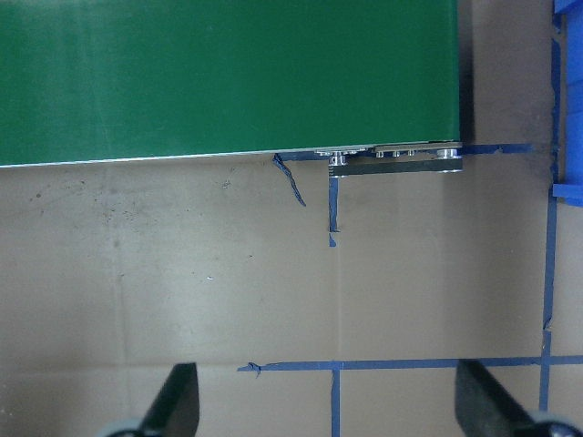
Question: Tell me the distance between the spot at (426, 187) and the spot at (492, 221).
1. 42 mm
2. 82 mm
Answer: 2

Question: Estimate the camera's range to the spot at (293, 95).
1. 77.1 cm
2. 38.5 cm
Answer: 2

